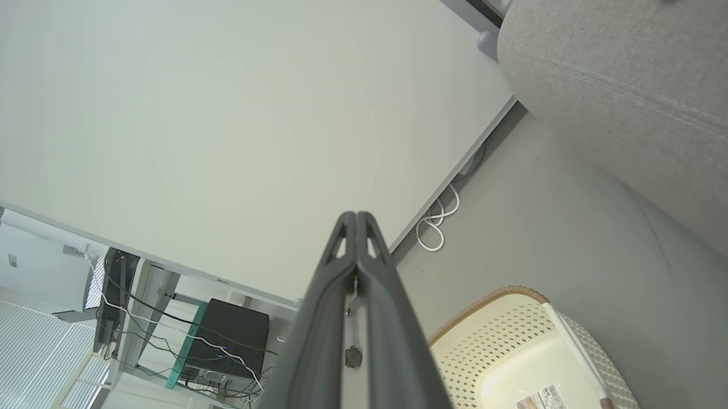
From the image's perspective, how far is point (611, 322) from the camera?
424 mm

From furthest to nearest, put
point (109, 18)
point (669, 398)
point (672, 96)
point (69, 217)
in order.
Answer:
1. point (69, 217)
2. point (109, 18)
3. point (669, 398)
4. point (672, 96)

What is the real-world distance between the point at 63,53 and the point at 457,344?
97.0 centimetres

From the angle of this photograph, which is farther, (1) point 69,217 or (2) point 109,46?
(1) point 69,217

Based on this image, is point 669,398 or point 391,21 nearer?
point 669,398

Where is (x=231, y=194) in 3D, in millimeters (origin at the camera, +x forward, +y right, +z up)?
(771, -358, 28)

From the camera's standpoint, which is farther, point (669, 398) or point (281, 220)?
point (281, 220)

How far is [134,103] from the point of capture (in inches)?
24.57

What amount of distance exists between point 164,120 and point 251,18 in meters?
0.308

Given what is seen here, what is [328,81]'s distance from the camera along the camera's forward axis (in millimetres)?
649

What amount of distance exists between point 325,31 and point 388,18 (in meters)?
0.133

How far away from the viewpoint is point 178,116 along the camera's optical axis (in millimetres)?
652

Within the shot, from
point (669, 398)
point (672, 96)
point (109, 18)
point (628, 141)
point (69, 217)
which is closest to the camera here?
point (672, 96)

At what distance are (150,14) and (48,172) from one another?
50.2 cm

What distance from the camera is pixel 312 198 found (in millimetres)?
805

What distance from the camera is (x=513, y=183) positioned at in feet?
2.296

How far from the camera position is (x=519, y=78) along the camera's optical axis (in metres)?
0.356

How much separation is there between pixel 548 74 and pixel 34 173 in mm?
1100

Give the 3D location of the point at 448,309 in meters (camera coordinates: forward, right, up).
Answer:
(0.716, 0.208, -0.260)

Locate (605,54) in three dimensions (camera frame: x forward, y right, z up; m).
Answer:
(0.218, 0.187, 0.116)

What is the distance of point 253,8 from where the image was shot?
0.561m

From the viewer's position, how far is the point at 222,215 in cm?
80.5

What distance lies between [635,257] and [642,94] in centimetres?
36.3
